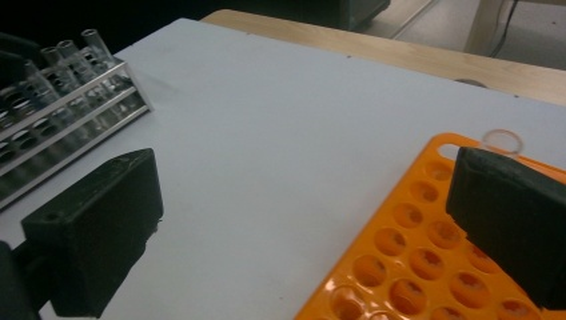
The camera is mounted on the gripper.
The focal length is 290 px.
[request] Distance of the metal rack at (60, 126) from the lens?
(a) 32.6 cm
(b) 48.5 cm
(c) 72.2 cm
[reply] (a)
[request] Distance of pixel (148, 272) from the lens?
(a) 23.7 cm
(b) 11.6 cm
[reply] (a)
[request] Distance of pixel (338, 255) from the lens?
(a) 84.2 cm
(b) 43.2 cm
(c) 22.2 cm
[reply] (c)
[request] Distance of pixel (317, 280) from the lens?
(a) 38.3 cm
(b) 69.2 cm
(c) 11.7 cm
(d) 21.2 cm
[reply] (d)
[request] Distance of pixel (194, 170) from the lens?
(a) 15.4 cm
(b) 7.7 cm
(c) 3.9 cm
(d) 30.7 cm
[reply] (d)
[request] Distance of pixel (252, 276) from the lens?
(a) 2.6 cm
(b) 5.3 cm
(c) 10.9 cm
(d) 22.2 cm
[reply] (d)
